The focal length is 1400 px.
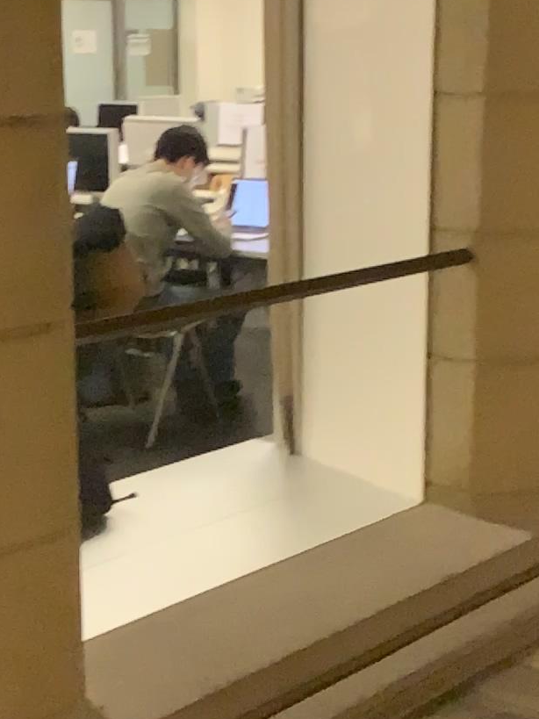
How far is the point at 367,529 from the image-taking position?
4.06m

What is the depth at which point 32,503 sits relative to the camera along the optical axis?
8.57 feet

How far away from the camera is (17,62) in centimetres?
246

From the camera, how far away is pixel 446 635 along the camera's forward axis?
3.49 metres

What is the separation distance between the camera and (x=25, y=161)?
8.09ft

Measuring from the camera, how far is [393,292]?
439 cm

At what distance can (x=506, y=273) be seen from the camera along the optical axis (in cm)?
404

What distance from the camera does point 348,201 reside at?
444cm

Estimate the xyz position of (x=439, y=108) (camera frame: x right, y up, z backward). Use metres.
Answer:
(0.49, 0.72, -4.02)

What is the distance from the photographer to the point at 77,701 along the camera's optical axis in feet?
9.54

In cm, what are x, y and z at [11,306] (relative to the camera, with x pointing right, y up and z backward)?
(-46, 9, -247)
